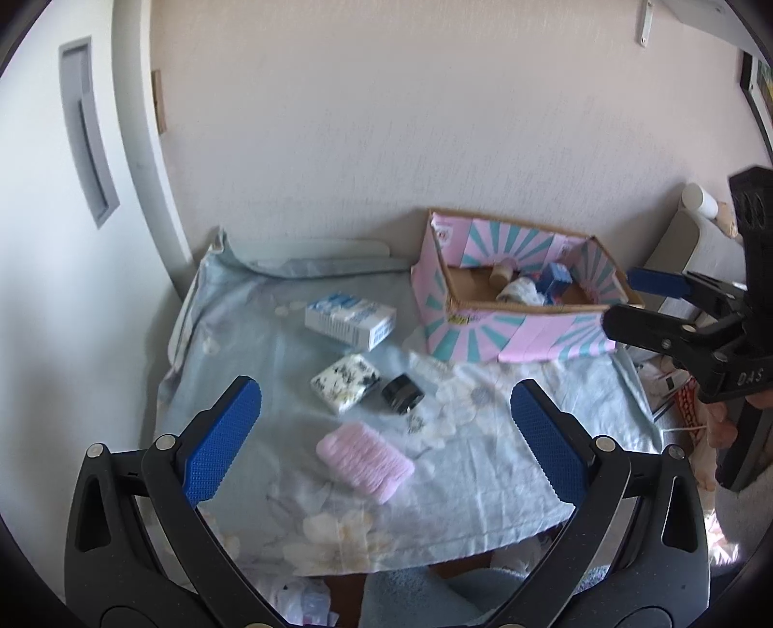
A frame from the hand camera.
[request] For the small black jar, is its width over 0.02 m?
[reply] yep
[request] Do you think the cloth or the small black jar is closer to the camera?
[reply] the cloth
[request] what is distance of the big box to the camera
[reply] 0.319 m
